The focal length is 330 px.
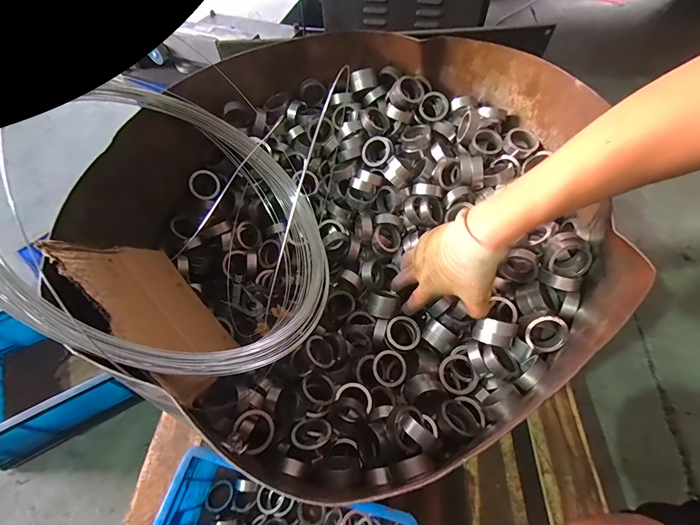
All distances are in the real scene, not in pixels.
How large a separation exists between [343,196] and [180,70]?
0.69m

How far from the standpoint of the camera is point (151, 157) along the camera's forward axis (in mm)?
442

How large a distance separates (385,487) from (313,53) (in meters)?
0.59

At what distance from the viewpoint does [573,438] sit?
59.3 centimetres

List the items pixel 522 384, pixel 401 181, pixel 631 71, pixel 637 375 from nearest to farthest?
pixel 522 384 → pixel 401 181 → pixel 637 375 → pixel 631 71

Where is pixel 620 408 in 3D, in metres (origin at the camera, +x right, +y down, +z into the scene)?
(0.568, 0.307, 0.701)

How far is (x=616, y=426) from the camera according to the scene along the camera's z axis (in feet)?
2.23

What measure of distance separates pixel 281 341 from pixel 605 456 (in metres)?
0.71

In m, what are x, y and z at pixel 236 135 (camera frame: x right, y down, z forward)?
(-0.165, -0.186, 0.487)

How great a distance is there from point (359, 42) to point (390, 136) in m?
0.15

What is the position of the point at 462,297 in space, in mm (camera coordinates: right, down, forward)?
(123, 38, 364)

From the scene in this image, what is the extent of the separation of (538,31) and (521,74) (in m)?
0.14

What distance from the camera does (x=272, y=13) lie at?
2.11 m

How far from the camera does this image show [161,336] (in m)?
0.33

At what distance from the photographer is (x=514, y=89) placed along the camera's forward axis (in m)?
0.47

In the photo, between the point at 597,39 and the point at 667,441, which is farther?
the point at 597,39

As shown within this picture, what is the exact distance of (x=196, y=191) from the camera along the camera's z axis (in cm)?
51.8

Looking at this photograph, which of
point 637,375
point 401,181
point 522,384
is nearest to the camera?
point 522,384

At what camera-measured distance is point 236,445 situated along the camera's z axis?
33.4 cm

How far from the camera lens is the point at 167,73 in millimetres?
880

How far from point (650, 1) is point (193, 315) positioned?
280.7cm

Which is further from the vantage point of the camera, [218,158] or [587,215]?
[218,158]
